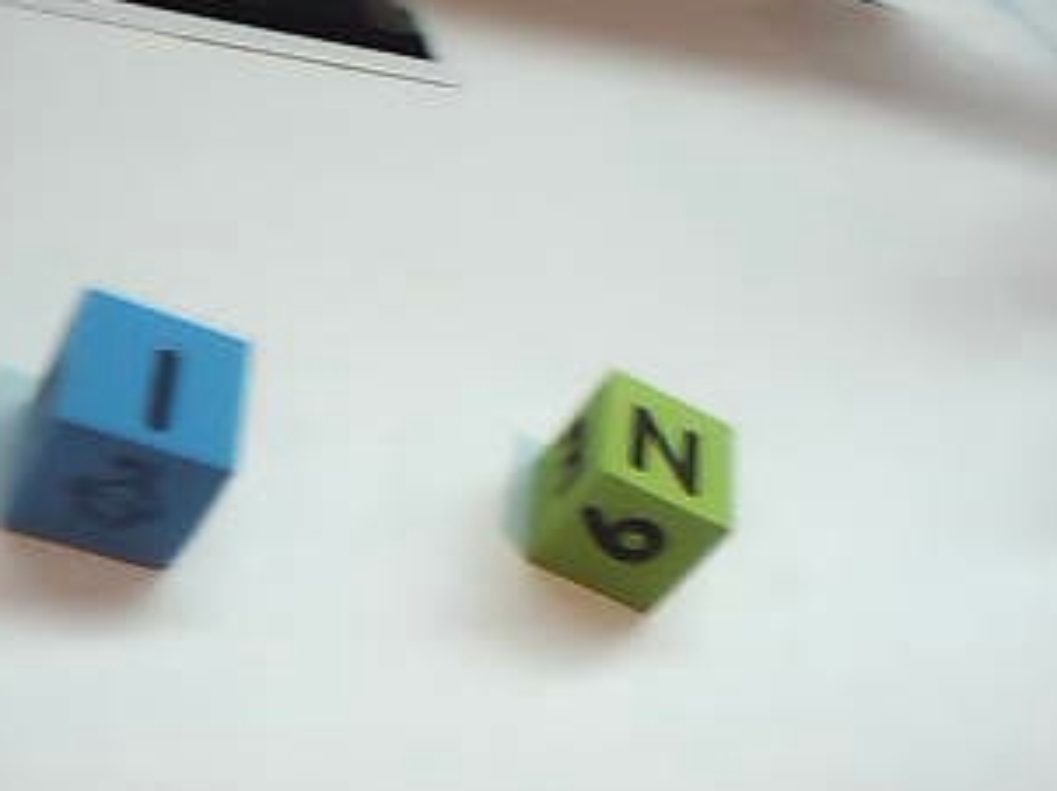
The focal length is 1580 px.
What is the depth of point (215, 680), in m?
0.441
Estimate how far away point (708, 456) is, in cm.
52.7
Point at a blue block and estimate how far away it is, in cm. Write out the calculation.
Location: (138, 414)
Edge pixels: (95, 550), (173, 318)
Size in the image = √((173 - 95)² + (550 - 318)²) = 245 px
Actual size ≈ 6.9 cm
Depth = focal length · actual size / size in the image = 1580 · 6.9 / 245 = 44.5 cm
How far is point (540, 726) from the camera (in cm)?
48.7
